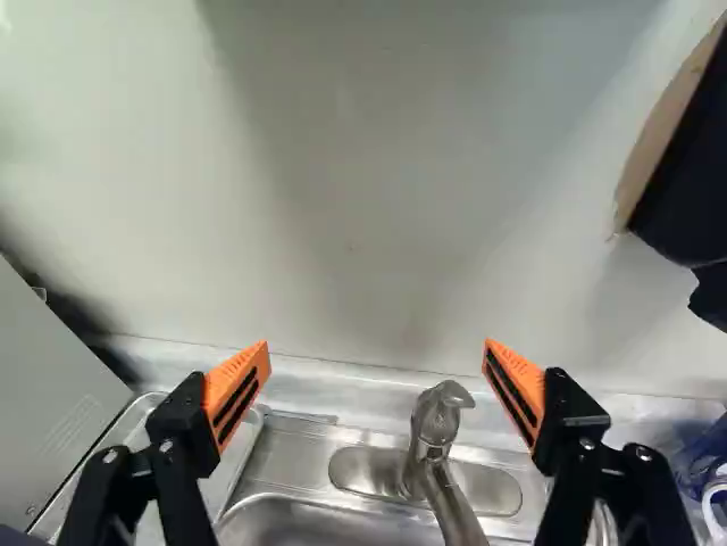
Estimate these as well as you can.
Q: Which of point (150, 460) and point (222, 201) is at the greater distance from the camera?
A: Point (222, 201)
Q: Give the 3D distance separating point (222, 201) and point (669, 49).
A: About 36.7 cm
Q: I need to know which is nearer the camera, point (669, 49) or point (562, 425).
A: Point (562, 425)
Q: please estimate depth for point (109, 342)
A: About 45.8 cm
